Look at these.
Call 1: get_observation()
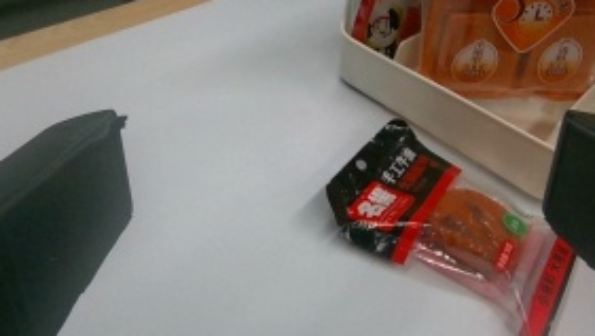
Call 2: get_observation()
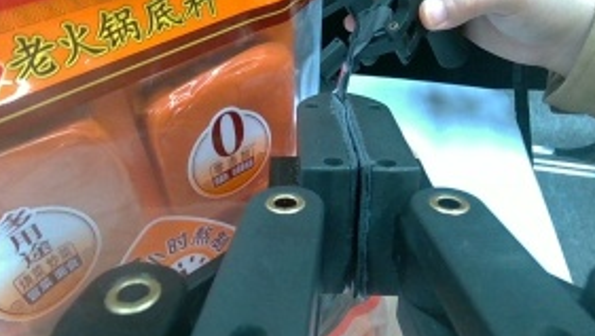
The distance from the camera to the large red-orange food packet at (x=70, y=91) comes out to 0.121 m.
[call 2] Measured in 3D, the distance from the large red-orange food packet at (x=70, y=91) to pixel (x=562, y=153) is 1.463 m.
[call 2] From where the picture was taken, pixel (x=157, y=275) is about 0.065 m away.
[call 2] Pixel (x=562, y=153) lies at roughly 1.321 m from the camera.
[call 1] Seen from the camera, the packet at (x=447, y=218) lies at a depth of 0.288 m.
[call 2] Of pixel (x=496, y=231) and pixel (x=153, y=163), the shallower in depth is pixel (x=496, y=231).
